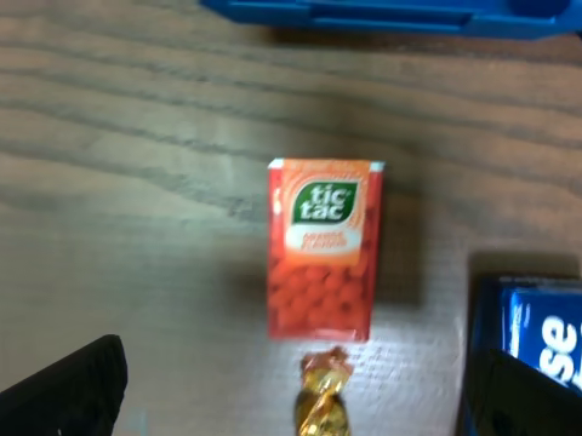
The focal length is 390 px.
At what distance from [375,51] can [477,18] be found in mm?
39

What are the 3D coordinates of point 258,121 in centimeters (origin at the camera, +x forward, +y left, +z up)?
(14.3, 1.2, 3.5)

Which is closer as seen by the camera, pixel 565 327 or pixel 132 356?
pixel 565 327

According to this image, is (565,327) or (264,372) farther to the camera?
(264,372)

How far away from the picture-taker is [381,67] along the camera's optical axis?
14.0 centimetres

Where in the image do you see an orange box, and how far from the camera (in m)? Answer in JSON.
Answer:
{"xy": [324, 247], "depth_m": 0.134}

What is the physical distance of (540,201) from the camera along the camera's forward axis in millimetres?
144

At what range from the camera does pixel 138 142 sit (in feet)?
0.472

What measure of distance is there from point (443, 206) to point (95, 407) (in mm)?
125

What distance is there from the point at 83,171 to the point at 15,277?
5.0 centimetres

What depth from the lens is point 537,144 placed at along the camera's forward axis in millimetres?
142

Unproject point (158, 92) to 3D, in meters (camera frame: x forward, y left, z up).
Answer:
(0.142, 0.048, 0.046)

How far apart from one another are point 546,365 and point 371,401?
63mm

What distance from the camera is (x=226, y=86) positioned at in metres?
0.142

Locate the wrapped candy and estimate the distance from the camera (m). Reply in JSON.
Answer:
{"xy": [321, 394], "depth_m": 0.152}

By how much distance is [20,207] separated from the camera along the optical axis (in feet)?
0.482

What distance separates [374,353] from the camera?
0.500 ft

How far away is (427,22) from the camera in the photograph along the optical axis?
4.49 inches
